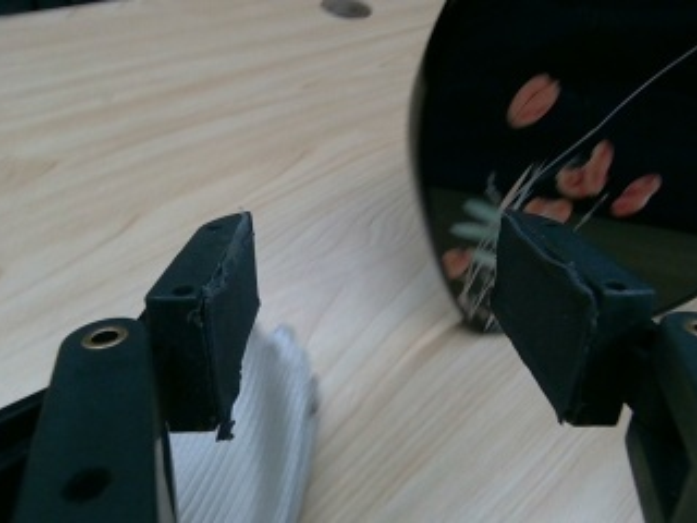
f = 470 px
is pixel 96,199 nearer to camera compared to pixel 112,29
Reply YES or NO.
YES

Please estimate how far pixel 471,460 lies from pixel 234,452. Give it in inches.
roughly 3.7 inches

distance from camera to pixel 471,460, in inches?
7.4 inches from the camera.

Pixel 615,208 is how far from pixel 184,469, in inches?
Somewhere around 7.5 inches.

